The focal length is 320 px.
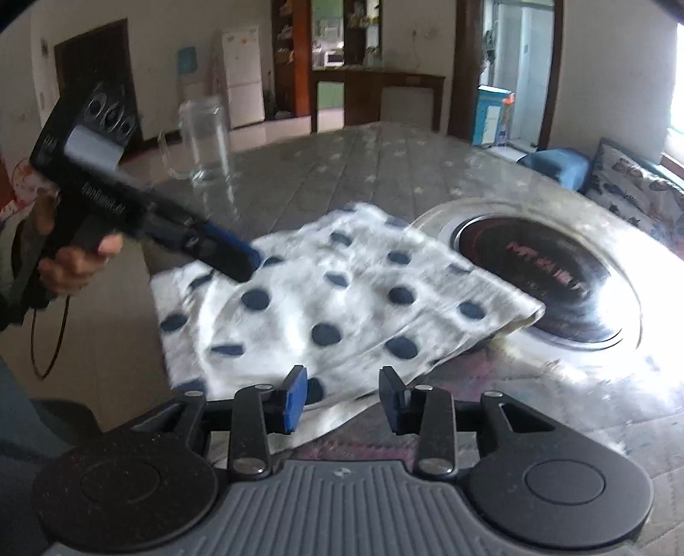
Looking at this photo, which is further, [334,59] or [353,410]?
[334,59]

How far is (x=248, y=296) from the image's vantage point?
0.671 ft

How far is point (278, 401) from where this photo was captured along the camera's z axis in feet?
0.30

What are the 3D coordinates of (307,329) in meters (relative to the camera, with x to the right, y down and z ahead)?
(-0.022, 0.018, 0.196)

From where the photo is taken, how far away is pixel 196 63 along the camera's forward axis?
2.81 meters

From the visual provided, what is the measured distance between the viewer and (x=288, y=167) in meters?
0.52

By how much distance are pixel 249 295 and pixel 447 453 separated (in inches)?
6.75

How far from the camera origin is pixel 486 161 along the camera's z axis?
587mm

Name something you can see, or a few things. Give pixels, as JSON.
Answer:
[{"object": "clear glass jar", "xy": [205, 137]}]

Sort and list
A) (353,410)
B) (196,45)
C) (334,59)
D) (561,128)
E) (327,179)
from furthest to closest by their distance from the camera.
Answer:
(334,59)
(196,45)
(561,128)
(327,179)
(353,410)

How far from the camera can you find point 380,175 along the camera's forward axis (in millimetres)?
489

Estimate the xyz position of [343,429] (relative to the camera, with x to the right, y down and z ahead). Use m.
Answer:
(0.000, 0.075, 0.173)

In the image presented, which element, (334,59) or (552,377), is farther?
(334,59)

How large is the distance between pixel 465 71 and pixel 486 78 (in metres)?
1.51

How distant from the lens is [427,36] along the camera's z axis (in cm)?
183.5

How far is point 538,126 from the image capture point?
2.99 m

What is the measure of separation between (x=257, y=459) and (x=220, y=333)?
13.7 cm

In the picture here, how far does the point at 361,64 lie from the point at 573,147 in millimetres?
1959
